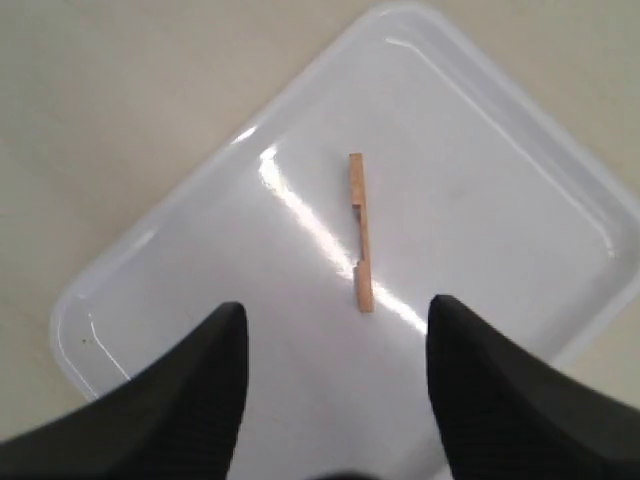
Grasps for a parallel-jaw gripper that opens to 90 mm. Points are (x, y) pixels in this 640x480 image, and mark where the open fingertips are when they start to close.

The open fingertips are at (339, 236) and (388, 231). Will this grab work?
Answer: Yes

